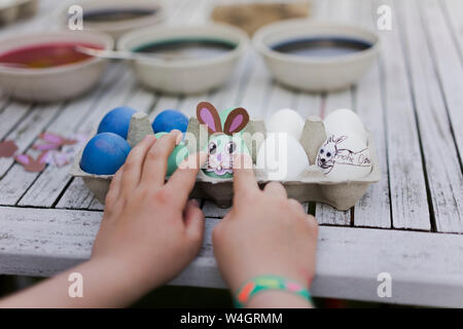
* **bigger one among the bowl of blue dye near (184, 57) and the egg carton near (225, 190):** egg carton
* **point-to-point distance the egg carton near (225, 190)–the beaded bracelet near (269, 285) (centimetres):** 11.1
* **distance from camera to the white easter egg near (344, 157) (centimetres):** 58.3
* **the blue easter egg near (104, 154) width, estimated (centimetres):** 4.2
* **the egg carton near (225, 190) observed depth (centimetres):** 60.0
